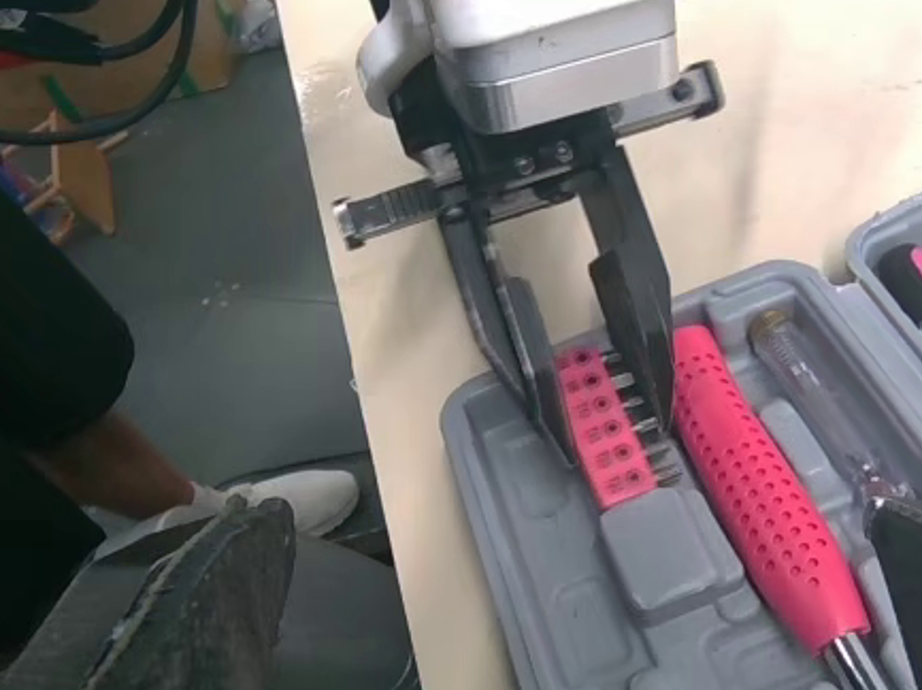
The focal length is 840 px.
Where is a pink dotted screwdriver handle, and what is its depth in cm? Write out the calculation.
Pixel: (780, 533)
Edge pixels: (716, 511), (791, 470)
Span in the image = √((791 - 716)² + (511 - 470)²) = 85 px
Real span ≈ 2.2 cm
Depth = focal length × real span / span in the image = 840 × 2.2 / 85 = 21.7 cm
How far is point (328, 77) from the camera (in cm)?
42.1
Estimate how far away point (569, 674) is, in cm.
20.7
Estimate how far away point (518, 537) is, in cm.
23.2
